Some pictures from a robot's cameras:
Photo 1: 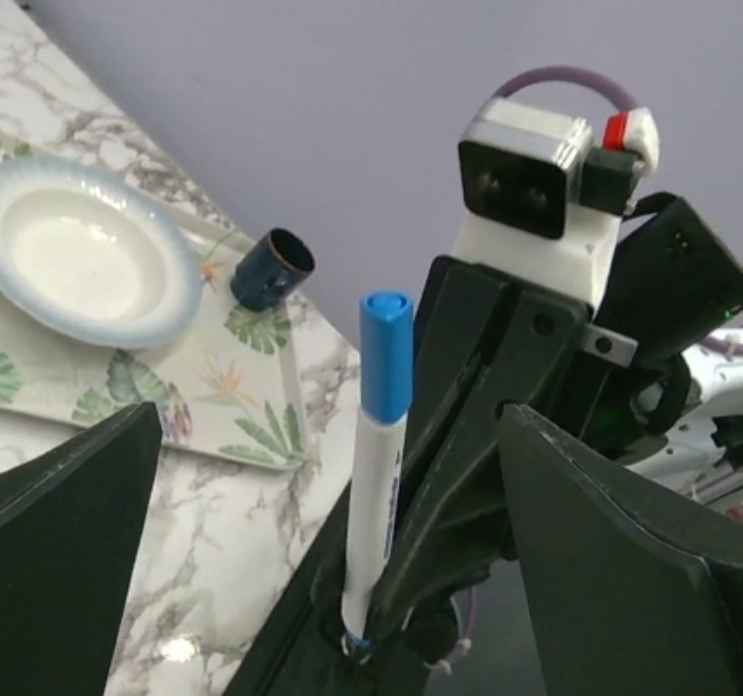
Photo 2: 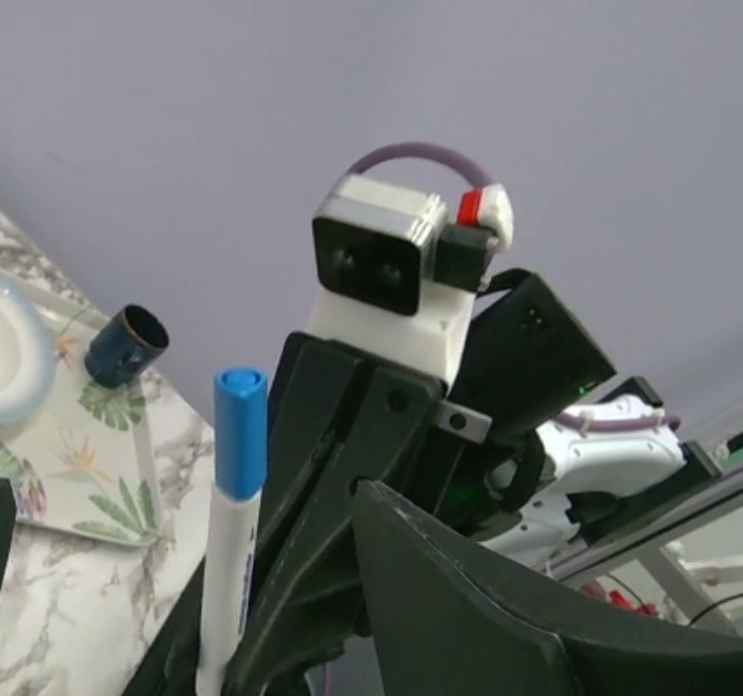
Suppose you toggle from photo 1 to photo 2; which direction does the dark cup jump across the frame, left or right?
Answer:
left
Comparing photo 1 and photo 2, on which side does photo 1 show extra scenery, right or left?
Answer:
left
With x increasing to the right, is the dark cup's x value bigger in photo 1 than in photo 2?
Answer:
yes
